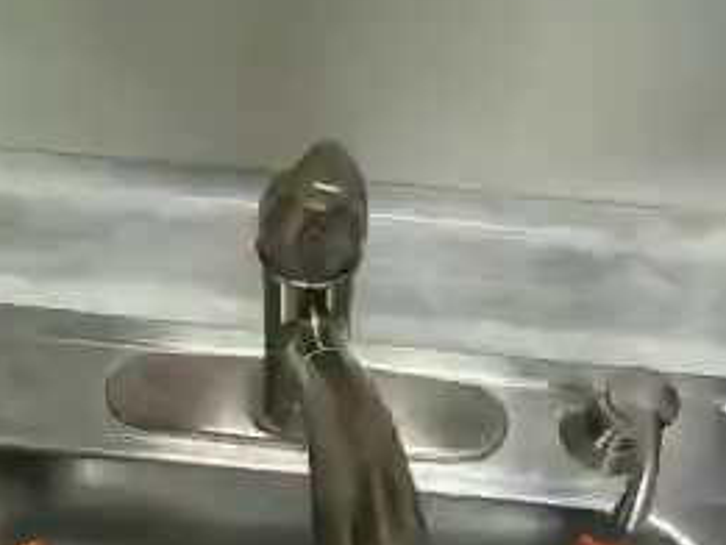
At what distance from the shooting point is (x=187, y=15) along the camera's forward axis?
34.7 centimetres

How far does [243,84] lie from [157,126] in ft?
0.20

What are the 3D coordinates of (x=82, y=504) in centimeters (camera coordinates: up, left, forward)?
(-17.0, 20.8, 45.6)

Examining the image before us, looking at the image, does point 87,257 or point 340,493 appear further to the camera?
point 87,257

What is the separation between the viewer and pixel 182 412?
1.364 feet

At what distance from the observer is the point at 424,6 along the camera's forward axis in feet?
1.12

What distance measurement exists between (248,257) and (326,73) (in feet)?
0.42

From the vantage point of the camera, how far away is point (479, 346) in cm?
47.5

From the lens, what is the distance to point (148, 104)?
0.39 meters

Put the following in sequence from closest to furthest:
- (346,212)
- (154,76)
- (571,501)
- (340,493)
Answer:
(340,493) < (346,212) < (154,76) < (571,501)

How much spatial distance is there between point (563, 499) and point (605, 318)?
0.13 metres

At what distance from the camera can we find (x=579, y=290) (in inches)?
17.65

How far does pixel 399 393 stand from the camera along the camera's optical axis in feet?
1.45

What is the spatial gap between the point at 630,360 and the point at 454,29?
261mm

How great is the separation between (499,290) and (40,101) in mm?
300

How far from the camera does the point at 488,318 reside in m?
0.47

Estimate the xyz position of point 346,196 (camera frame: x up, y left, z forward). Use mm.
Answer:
(29, 7, 278)

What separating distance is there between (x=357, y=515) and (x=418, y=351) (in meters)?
0.28

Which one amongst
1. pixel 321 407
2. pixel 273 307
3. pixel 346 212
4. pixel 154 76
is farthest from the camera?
pixel 154 76

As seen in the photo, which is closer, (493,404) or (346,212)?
(346,212)

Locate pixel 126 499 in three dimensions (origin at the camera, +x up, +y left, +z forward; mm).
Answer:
(-161, 169, 444)

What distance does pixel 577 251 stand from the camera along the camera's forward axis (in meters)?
0.42

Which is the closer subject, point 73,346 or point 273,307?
point 273,307
